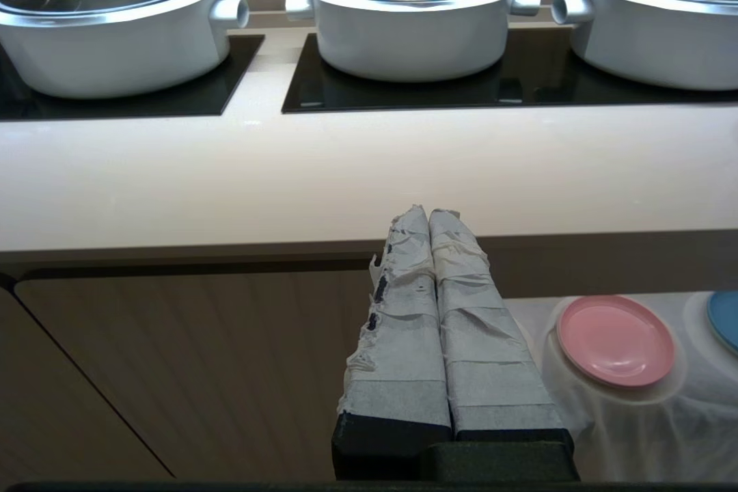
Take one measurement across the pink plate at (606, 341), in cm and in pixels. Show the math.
True span ≈ 19.8 cm
Edge pixels: (559, 341), (672, 341)
Span in the image = 672 − 559 = 113 px
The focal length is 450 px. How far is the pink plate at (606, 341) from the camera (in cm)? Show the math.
Distance = focal length × true span ÷ span in the image = 450 × 19.8 ÷ 113 = 78.8 cm
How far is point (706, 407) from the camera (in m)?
0.750
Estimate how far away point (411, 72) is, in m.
0.657
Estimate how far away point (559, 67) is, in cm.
72.0
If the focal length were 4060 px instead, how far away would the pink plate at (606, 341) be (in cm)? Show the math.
Distance = focal length × true span ÷ span in the image = 4060 × 19.8 ÷ 113 = 711.4 cm
